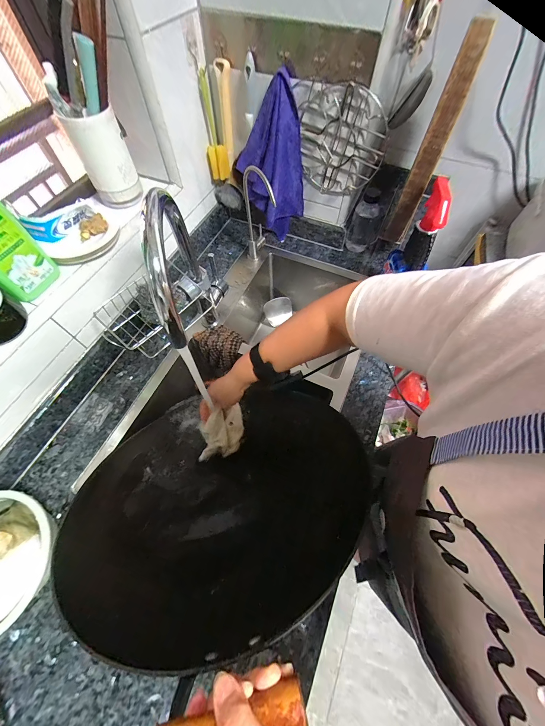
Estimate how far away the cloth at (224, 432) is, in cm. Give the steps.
Endpoints: (238, 403), (199, 461)
Real size ≈ 14.4 cm
Apparent size = √((238 − 199)² + (461 − 403)²) = 70 px
Focal length ≈ 270 px
Depth = focal length × real size / apparent size = 270 × 14.4 / 70 = 55.5 cm
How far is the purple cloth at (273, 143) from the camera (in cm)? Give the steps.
Endpoints: (275, 74), (283, 241)
Real size ≈ 42.1 cm
Apparent size = √((283 − 275)² + (241 − 74)²) = 167 px
Depth = focal length × real size / apparent size = 270 × 42.1 / 167 = 68.1 cm
